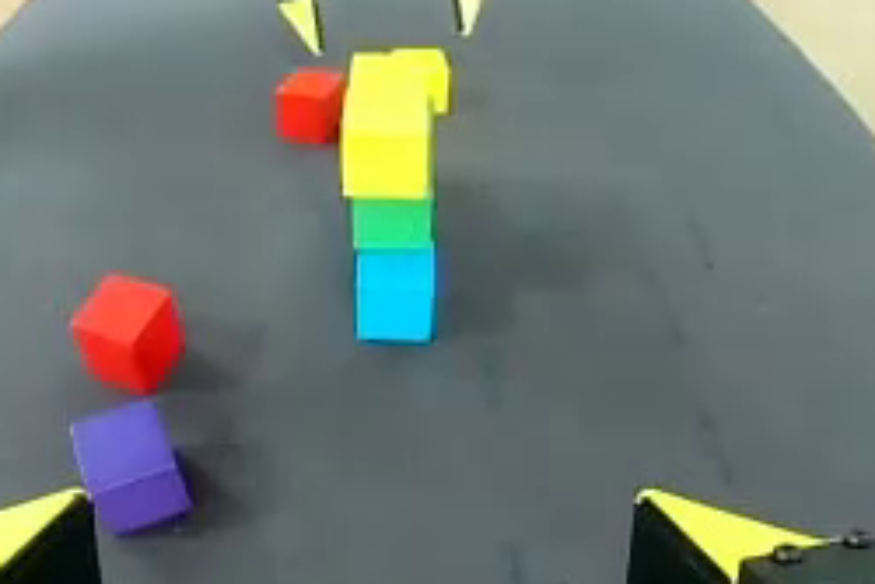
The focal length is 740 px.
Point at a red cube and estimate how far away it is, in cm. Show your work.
Pixel: (127, 326)
Opposite edges: (91, 292), (171, 372)
Size in the image = √((171 − 91)² + (372 − 292)²) = 113 px
Physical size ≈ 4.3 cm
Depth = focal length × physical size ÷ size in the image = 740 × 4.3 ÷ 113 = 28.2 cm
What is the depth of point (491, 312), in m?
0.308
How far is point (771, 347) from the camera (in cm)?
29.0
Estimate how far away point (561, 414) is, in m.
0.267
